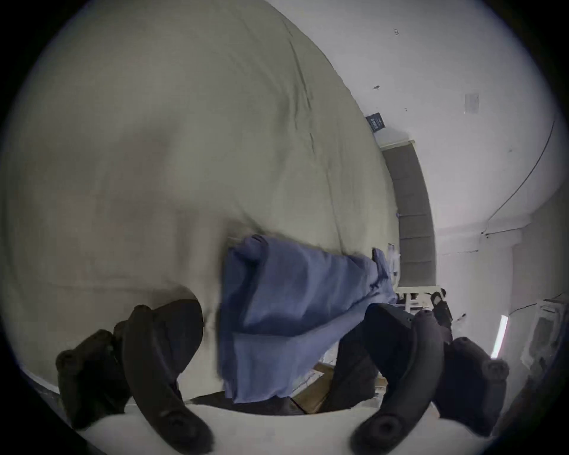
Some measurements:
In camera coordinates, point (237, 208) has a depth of 137 mm.
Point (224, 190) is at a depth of 129 mm.
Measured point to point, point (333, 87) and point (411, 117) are 945 mm apart.
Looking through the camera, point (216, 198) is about 123 mm away.
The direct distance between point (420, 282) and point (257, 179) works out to 1193 mm.
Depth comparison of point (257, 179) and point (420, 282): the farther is point (420, 282).
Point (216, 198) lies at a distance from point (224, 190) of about 11 mm.
